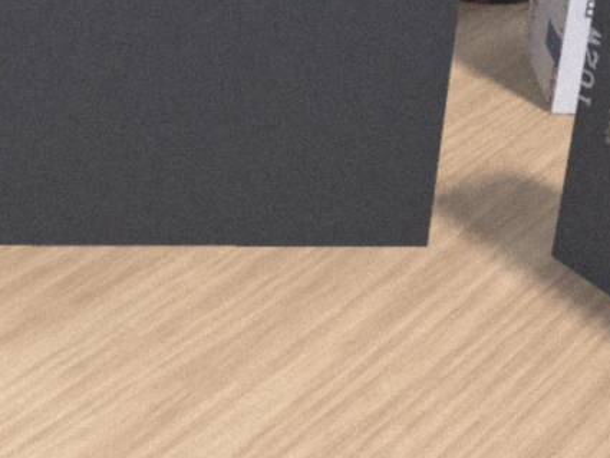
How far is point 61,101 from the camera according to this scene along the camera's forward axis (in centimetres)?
50.9

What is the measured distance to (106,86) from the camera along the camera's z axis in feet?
1.670

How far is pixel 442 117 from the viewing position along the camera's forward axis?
0.529 m

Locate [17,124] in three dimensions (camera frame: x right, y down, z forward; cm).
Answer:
(-8.3, -3.0, 51.1)

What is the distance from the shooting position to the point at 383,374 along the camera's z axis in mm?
488

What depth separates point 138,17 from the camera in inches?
19.67

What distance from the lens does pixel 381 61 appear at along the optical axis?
51.7 centimetres

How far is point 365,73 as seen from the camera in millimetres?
518

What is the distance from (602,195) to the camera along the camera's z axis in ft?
1.724

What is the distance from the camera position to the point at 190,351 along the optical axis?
49.0 centimetres
